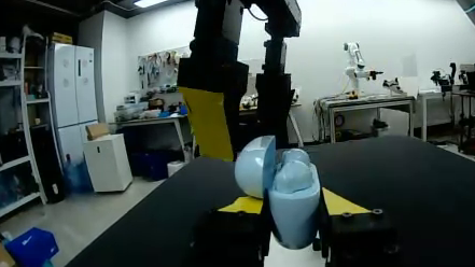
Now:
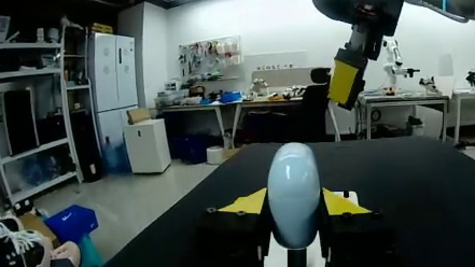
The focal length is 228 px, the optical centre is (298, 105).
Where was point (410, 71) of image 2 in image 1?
[373, 74]
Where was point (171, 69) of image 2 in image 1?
[130, 81]
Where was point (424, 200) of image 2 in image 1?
[414, 206]
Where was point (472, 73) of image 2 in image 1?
[437, 73]
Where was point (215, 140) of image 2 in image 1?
[176, 154]
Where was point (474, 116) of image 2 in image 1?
[441, 115]
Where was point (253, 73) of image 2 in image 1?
hidden
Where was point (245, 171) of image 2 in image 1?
[192, 185]
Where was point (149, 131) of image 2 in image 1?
[108, 147]
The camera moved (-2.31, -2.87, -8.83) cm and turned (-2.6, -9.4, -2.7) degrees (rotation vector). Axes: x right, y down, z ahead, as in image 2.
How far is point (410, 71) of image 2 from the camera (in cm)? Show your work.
In image 1: (373, 74)
Lens distortion: too large to triangulate
Estimated depth ≈ 249.8 cm
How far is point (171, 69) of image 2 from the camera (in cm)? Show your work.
In image 1: (130, 81)
Lens distortion: too large to triangulate
Estimated depth ≈ 349.6 cm
